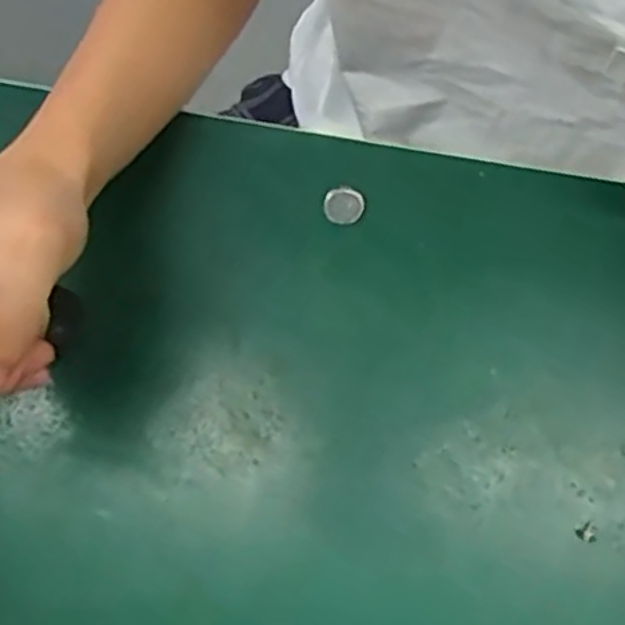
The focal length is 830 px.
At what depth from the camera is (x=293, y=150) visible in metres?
0.399

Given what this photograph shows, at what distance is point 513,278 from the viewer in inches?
15.83

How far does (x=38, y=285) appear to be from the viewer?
0.947 ft

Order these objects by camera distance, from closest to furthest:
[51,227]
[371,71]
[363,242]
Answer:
1. [51,227]
2. [363,242]
3. [371,71]

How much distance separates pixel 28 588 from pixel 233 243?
6.78 inches

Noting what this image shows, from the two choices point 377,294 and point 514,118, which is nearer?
point 377,294

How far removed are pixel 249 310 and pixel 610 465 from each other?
0.177 m

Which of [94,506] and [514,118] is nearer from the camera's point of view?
[94,506]

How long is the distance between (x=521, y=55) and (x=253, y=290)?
19.2 centimetres

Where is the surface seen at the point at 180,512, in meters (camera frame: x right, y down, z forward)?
(-0.058, 0.087, 0.381)

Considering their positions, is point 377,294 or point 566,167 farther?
point 566,167

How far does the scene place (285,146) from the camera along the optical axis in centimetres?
40.0

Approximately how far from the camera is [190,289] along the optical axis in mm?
399

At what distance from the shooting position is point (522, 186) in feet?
1.309

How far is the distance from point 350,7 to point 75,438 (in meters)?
0.252

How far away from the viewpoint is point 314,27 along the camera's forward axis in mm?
586

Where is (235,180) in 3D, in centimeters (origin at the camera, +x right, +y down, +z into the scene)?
(-3.8, -6.4, 40.1)

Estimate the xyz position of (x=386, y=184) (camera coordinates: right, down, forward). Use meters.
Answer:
(0.036, -0.062, 0.396)

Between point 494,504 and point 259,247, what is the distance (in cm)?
15.8

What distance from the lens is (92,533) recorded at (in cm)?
38.1

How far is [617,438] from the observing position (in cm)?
37.2

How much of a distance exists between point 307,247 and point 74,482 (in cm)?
14.9

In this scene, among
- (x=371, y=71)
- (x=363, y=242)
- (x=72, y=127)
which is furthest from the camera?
(x=371, y=71)
